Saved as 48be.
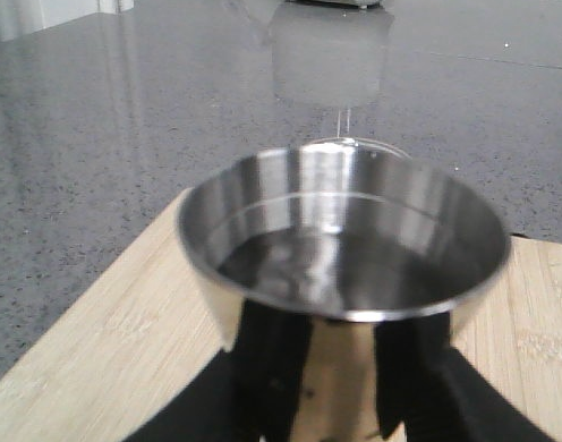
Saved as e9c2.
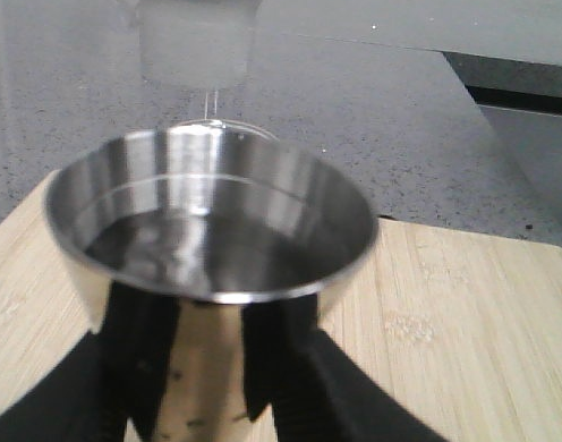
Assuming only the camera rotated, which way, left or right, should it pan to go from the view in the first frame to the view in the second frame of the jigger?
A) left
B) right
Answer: B
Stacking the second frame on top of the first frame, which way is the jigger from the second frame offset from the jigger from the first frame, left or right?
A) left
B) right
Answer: A
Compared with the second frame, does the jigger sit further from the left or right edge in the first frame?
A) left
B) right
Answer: A
